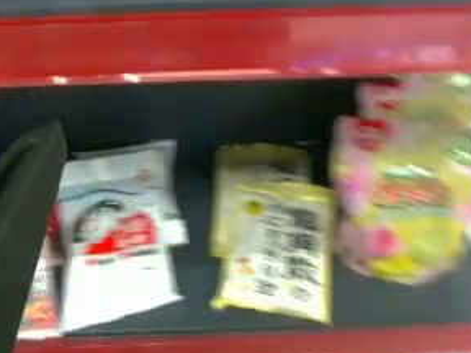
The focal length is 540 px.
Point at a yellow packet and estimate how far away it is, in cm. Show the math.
Pixel: (273, 281)
Edge pixels: (236, 242), (330, 255)
Span in the image = sqrt((330 - 236)**2 + (255 - 242)**2) = 95 px
Actual span ~ 11.8 cm
Depth = focal length * actual span / span in the image = 540 * 11.8 / 95 = 67.1 cm
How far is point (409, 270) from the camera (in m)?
0.656
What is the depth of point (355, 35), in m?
0.313
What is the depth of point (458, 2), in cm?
31.0
